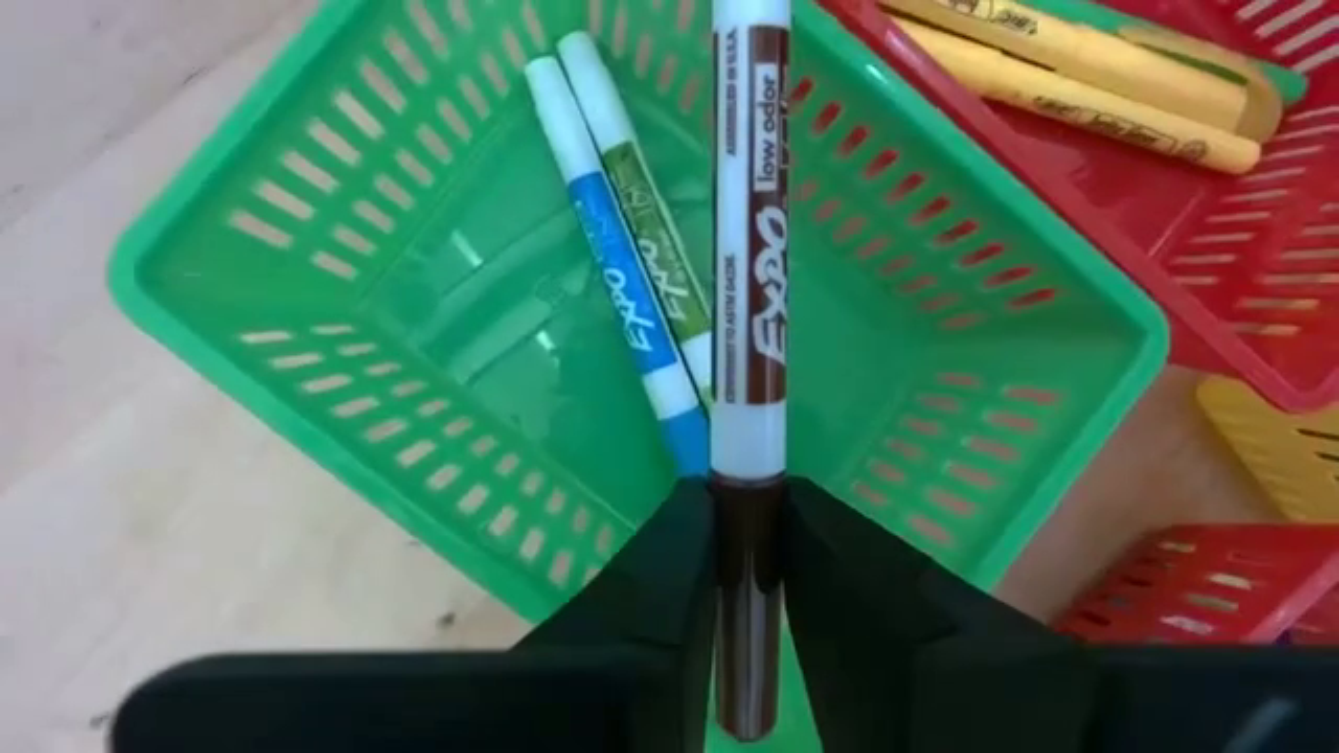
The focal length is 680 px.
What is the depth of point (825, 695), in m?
0.082
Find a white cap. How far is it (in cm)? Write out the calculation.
Position in the image: (555, 103)
Edge pixels: (536, 59), (583, 173)
Apparent size = sqrt((583 - 536)^2 + (173 - 59)^2) = 123 px
True size ≈ 2.8 cm
Depth = focal length * true size / apparent size = 680 * 2.8 / 123 = 15.5 cm
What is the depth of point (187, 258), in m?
0.109
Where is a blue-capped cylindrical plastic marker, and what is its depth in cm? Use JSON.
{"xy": [666, 379], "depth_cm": 15.1}
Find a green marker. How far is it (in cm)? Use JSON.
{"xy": [681, 295], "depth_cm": 15.2}
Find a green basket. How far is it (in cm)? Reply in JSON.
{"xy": [350, 264], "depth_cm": 14.5}
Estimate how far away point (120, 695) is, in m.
0.154
